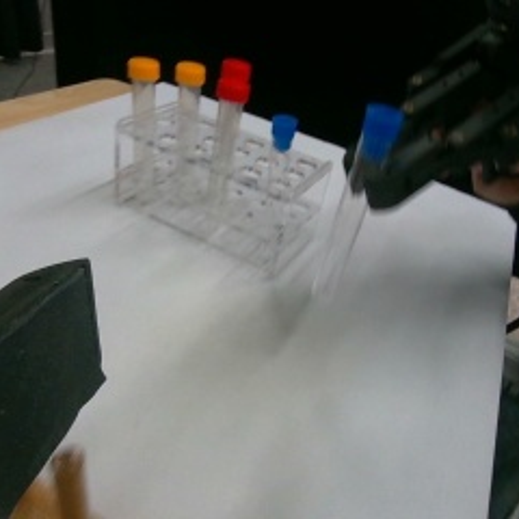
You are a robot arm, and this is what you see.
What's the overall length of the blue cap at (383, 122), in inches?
~1.1 inches
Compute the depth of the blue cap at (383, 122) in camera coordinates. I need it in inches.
~8.4 inches
